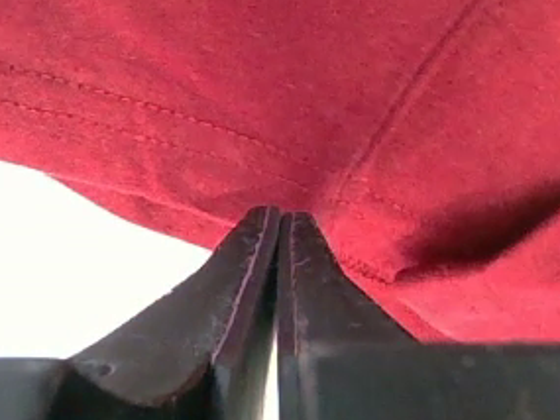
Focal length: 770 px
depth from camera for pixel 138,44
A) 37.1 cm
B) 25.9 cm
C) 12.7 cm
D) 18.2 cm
C
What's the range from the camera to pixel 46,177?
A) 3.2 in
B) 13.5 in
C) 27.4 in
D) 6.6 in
D
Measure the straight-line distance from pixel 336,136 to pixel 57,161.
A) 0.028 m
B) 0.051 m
B
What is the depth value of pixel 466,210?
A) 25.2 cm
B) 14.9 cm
B
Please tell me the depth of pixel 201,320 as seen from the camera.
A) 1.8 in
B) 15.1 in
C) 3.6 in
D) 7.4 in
C
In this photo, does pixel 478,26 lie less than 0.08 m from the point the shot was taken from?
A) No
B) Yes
A
